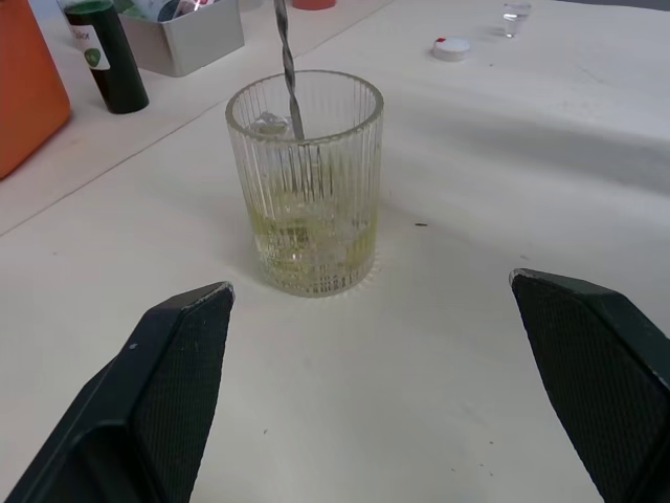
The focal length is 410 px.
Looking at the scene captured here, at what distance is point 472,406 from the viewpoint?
0.180m

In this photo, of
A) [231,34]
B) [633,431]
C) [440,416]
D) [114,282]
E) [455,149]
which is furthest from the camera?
[231,34]

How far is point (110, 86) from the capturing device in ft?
1.158

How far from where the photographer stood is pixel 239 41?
47.4 cm

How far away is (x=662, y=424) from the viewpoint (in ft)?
0.187

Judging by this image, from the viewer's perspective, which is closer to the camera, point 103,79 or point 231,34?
point 103,79

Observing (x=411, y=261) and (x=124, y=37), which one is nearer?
(x=411, y=261)

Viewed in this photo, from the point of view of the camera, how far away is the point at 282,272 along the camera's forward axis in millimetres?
211

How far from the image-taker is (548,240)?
9.82 inches

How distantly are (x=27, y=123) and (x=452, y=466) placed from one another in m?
0.376

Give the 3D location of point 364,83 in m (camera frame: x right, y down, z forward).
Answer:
(0.014, -0.078, 0.190)

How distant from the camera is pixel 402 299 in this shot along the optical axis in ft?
0.732

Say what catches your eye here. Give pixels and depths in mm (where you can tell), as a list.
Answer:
- table (441, 346)
- small white cap (451, 47): 429 mm

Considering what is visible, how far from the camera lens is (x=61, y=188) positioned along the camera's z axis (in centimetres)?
30.5

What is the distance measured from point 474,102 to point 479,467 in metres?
0.310

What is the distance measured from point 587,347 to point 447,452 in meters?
0.114

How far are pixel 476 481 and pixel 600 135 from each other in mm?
295

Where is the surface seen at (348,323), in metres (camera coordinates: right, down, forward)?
(0.007, 0.037, 0.214)
